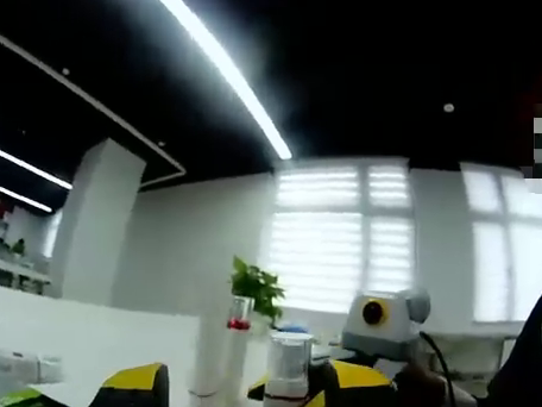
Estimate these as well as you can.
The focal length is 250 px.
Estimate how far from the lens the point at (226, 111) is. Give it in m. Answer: About 2.602 m.
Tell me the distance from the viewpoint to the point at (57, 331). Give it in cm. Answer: About 35.4 cm.
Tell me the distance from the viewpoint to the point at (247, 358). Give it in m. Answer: About 0.600 m.
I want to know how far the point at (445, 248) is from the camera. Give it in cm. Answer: About 210.5 cm.
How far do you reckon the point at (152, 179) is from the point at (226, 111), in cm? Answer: About 184.0 cm.
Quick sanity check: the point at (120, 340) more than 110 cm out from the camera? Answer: No.
